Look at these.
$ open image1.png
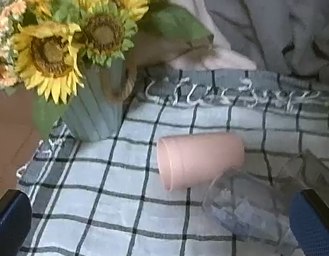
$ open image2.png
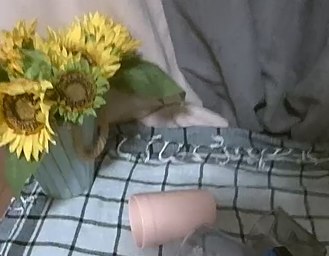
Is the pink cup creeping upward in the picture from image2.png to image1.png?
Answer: Yes.
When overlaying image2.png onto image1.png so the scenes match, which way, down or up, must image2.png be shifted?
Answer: Up.
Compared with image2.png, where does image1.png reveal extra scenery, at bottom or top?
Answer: Bottom.
